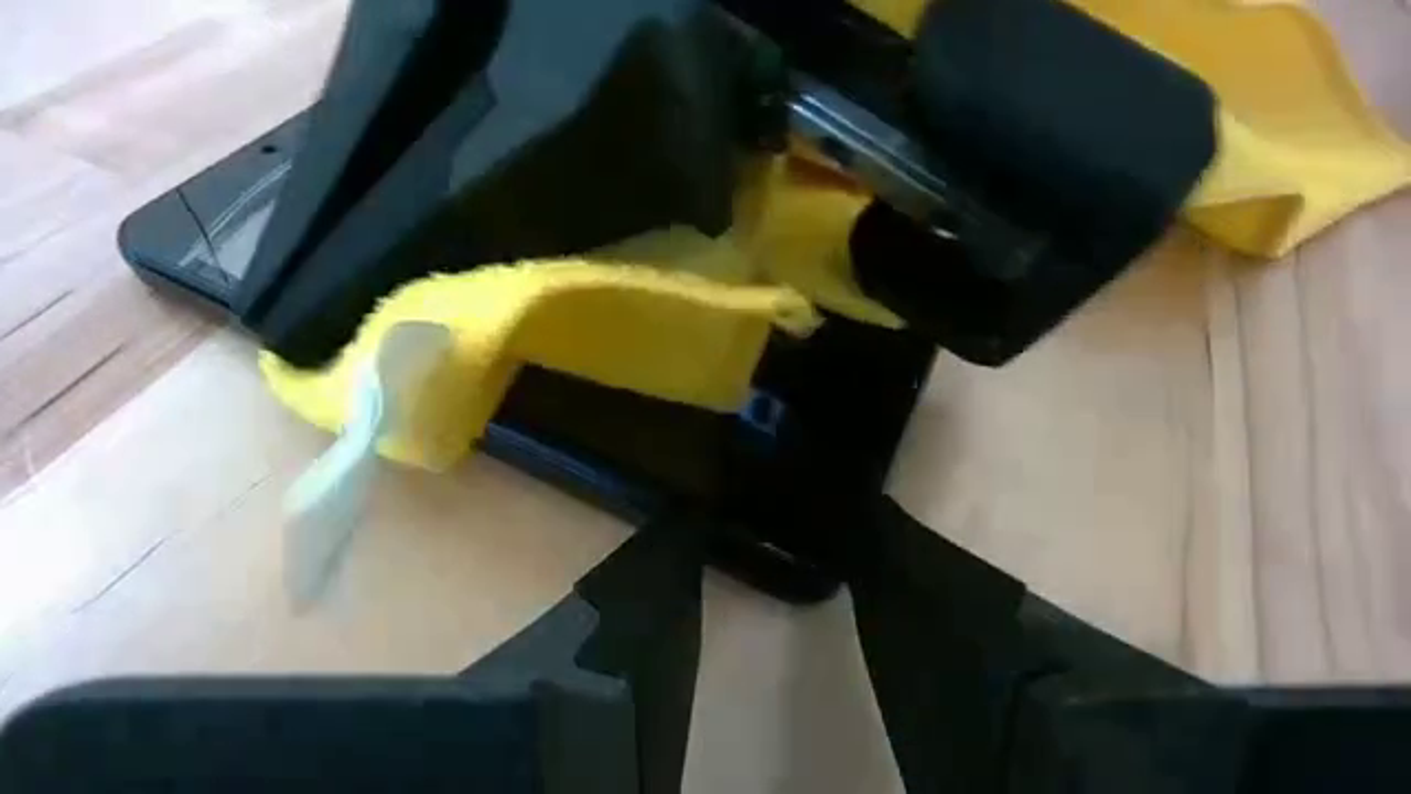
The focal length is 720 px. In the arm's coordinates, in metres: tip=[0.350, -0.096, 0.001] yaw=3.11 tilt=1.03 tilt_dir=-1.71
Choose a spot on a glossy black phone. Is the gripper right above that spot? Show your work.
Glossy black phone: pixel (728, 453)
Going straight down, the gripper lands at: (774, 536)
Offset right in the picture ≈ -0.007 m
Offset up in the picture ≈ 0.016 m
Picture right, in the arm's axes = (cos(yaw), sin(yaw)) = (cos(3.11), sin(3.11)) = (-1.000, 0.032)
Picture up, in the arm's axes = (-sin(yaw), cos(yaw)) = (-0.032, -1.000)
Move = offset right × picture right + offset up × picture up = -0.007 × (-1.000, 0.032) + 0.016 × (-0.032, -1.000) = (0.006, -0.016) m
New position = tip + move = (0.350, -0.096) + (0.006, -0.016) = (0.356, -0.112) m
Distance to move = √(0.006² + (-0.016)²) = 0.017 m
Lined up (within 0.02 m)? 0.017 < 0.02, so yes
